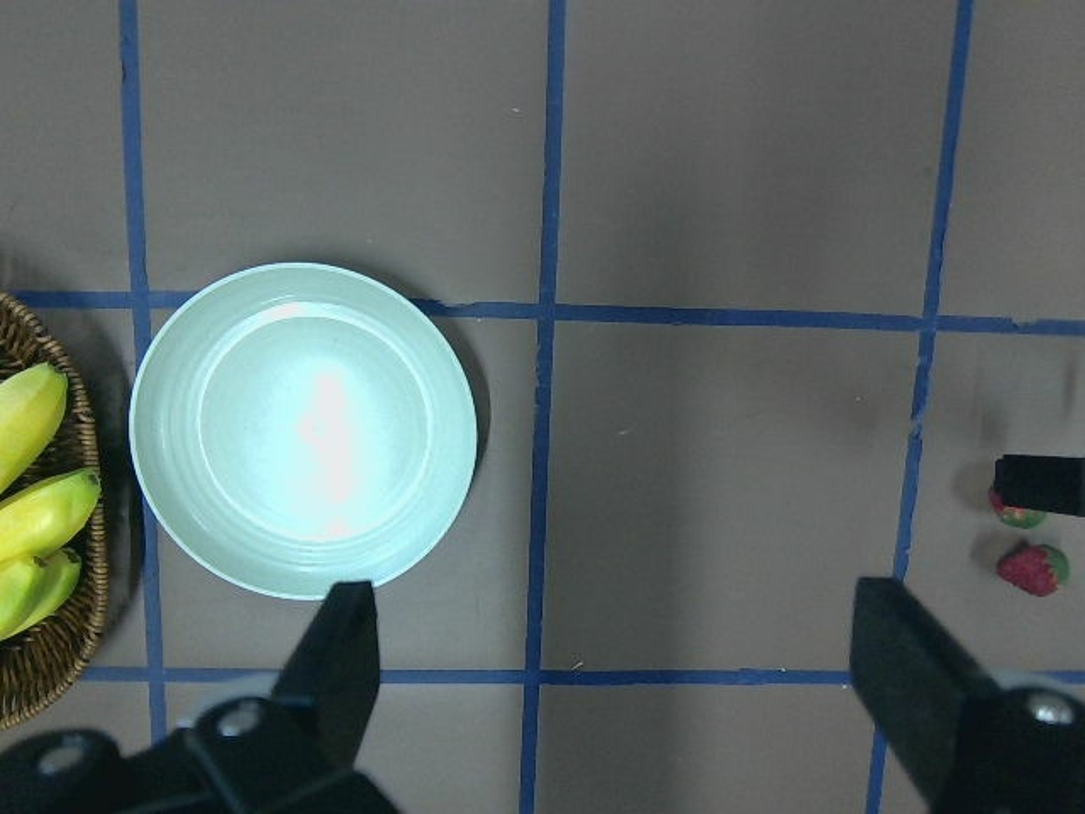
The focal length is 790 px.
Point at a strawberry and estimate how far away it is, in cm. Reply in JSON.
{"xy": [1038, 568], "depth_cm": 49.6}
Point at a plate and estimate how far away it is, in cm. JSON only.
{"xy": [302, 433], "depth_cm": 47.1}
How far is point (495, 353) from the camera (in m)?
0.476
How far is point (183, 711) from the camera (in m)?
0.502
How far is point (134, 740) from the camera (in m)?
0.503
